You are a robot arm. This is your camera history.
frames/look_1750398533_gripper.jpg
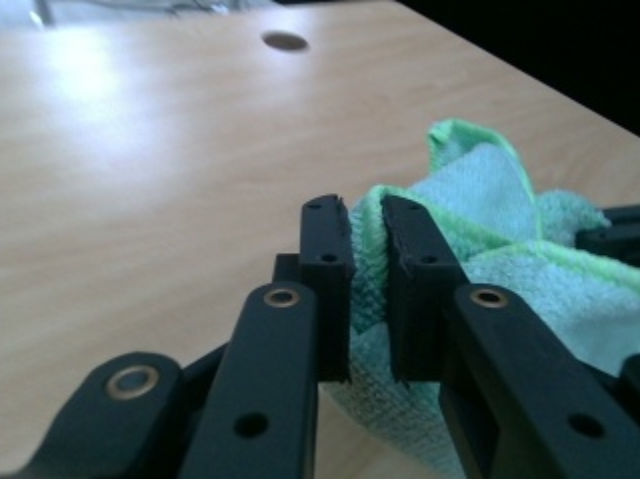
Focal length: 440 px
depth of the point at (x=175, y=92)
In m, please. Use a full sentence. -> The camera depth at the point at (x=175, y=92) is 0.355 m.
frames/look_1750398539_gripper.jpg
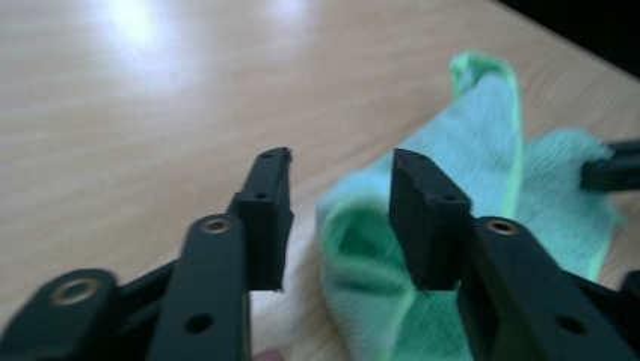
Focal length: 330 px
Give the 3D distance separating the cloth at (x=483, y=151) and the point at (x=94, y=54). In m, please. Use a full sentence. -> The point at (x=94, y=54) lies at a distance from the cloth at (x=483, y=151) of about 0.264 m.
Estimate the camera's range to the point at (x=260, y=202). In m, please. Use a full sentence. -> The point at (x=260, y=202) lies at roughly 0.079 m from the camera.
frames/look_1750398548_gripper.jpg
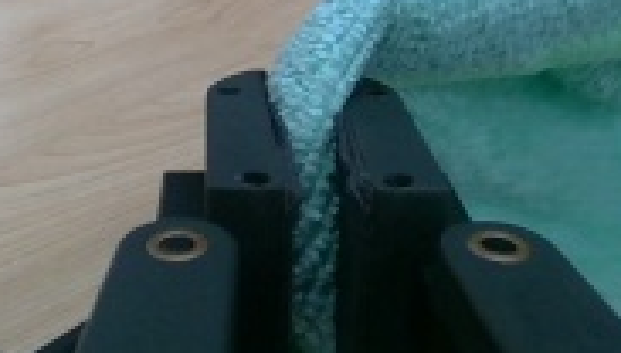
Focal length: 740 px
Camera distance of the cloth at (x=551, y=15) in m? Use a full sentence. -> The cloth at (x=551, y=15) sits 0.122 m from the camera.
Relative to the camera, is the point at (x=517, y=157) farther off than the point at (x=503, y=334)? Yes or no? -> Yes
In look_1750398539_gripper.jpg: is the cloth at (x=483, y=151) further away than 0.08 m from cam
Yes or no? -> Yes
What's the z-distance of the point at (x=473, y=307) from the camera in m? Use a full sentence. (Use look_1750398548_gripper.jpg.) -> The range from the camera to the point at (x=473, y=307) is 0.069 m.
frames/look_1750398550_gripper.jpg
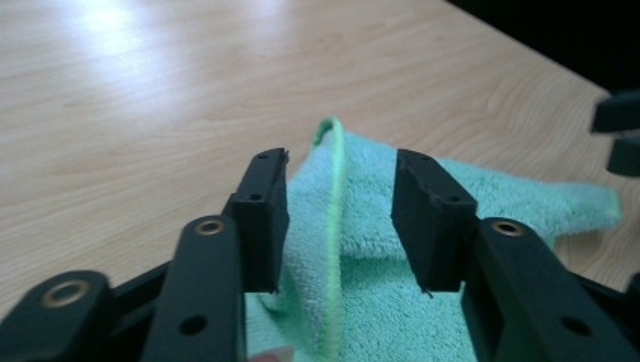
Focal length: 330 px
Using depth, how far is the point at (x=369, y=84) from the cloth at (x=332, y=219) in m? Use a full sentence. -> The distance of the point at (x=369, y=84) from the cloth at (x=332, y=219) is about 0.176 m.
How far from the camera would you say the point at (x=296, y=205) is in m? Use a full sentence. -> The estimated depth of the point at (x=296, y=205) from the camera is 0.177 m.
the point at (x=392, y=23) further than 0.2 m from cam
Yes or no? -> Yes
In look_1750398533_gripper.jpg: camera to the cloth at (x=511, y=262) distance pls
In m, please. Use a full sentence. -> The cloth at (x=511, y=262) appears at a camera distance of 0.120 m.
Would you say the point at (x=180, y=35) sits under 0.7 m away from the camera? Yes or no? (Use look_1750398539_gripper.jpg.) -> Yes
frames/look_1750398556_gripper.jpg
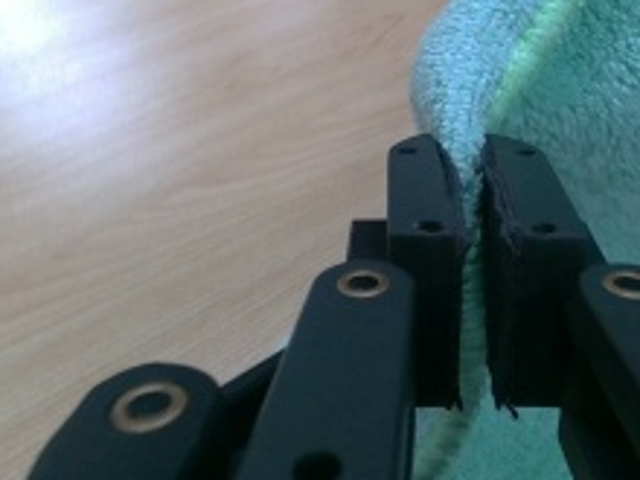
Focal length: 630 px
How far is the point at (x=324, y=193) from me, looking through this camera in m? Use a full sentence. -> As far as I can tell, the point at (x=324, y=193) is 0.297 m from the camera.
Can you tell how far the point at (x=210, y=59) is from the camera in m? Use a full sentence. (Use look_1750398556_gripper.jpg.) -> The range from the camera to the point at (x=210, y=59) is 0.362 m.
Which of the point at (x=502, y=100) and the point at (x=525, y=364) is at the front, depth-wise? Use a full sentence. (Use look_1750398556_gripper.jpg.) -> Measured from the camera, the closer of the point at (x=502, y=100) and the point at (x=525, y=364) is the point at (x=525, y=364).
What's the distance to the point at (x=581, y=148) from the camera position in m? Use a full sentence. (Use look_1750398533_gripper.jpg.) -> The distance between the lens and the point at (x=581, y=148) is 0.408 m.
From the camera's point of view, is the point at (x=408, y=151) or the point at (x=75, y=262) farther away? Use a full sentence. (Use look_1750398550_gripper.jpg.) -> Measured from the camera, the farther of the point at (x=75, y=262) and the point at (x=408, y=151) is the point at (x=75, y=262).
